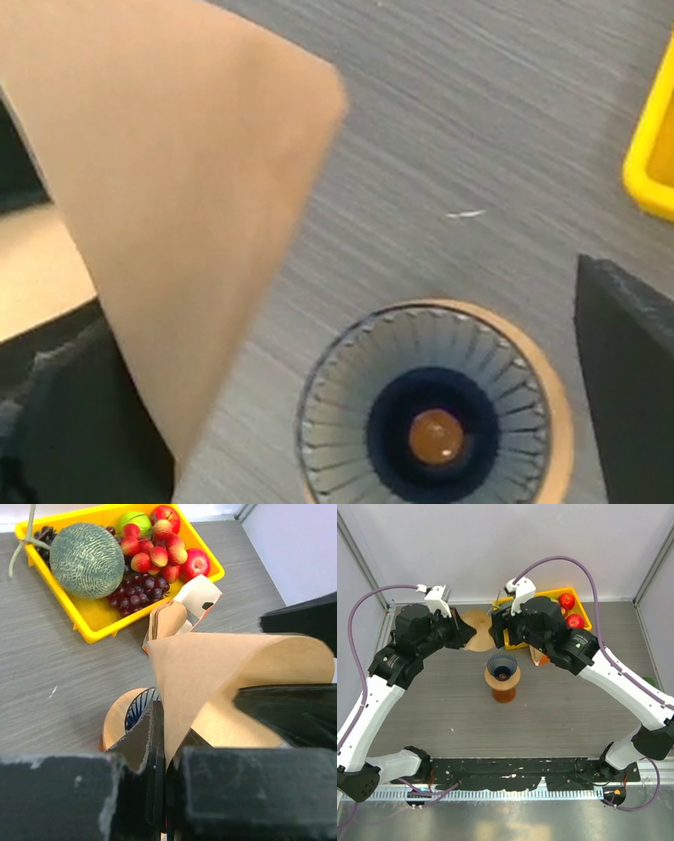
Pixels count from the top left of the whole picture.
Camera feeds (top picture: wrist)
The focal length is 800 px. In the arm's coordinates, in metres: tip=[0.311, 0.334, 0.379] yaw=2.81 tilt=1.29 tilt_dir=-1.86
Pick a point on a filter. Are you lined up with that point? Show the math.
Filter: pixel (97, 97)
Spot straight below the gripper: (467, 422)
Gap right in the image: about -0.033 m
Gap up in the image: about 0.011 m
Image right, in the arm's axes = (cos(yaw), sin(yaw)) = (cos(2.81), sin(2.81)) = (-0.946, 0.326)
Image up, in the arm's axes = (-sin(yaw), cos(yaw)) = (-0.326, -0.946)
Move = gap right * image right + gap up * image up = -0.033 * (-0.946, 0.326) + 0.011 * (-0.326, -0.946) = (0.028, -0.021) m
Target = tip + move = (0.311, 0.334) + (0.028, -0.021) = (0.339, 0.313) m
Length of the move = sqrt(0.028^2 + (-0.021)^2) = 0.035 m
Lined up (within 0.02 m)? 0.035 >= 0.02, so no
